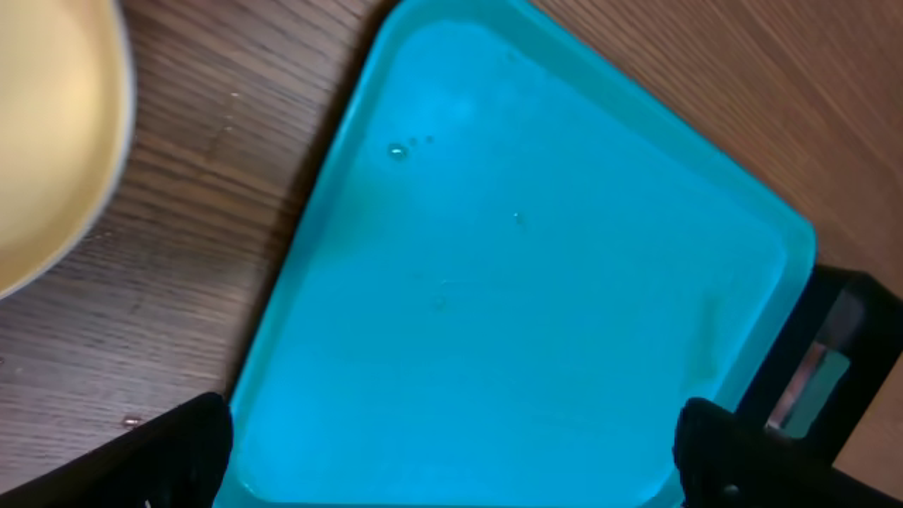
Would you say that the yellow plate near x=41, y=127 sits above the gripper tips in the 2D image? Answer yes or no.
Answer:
Yes.
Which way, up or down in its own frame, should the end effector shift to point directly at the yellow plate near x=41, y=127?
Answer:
To aim directly at the yellow plate near x=41, y=127, the end effector must shift, in its own frame, up.
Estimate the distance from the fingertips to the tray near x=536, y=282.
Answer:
The separation between the fingertips and the tray near x=536, y=282 measures 19.3 cm.
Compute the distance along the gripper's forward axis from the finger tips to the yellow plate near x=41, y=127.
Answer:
Projected onto the approach axis, the distance from the fingertips to the yellow plate near x=41, y=127 comes to 9.2 cm.
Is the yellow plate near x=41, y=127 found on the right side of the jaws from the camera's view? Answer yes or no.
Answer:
No
